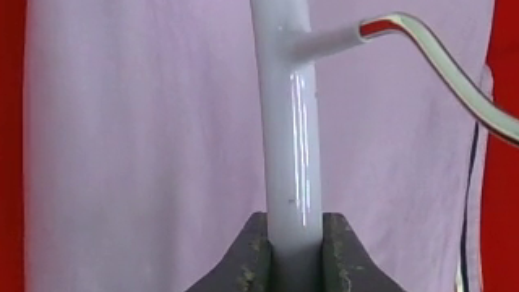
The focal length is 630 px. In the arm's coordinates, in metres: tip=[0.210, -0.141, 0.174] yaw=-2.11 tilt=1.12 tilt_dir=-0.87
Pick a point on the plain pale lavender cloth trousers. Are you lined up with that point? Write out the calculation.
Plain pale lavender cloth trousers: pixel (143, 111)
Where the gripper would land if lowered straight down: (158, 225)
Gap right in the picture ≈ -0.007 m
Gap up in the picture ≈ 0.040 m
Picture right, in the arm's axes = (cos(yaw), sin(yaw)) = (cos(-2.11), sin(-2.11)) = (-0.513, -0.858)
Picture up, in the arm's axes = (-sin(yaw), cos(yaw)) = (0.858, -0.513)
Move = gap right · picture right + gap up · picture up = -0.007 · (-0.513, -0.858) + 0.040 · (0.858, -0.513) = (0.038, -0.015) m
Target = tip + move = (0.210, -0.141) + (0.038, -0.015) = (0.248, -0.156) m
Length of the move = √(0.038² + (-0.015)²) = 0.041 m
Lined up (within 0.02 m)? 0.041 ≥ 0.02, so no
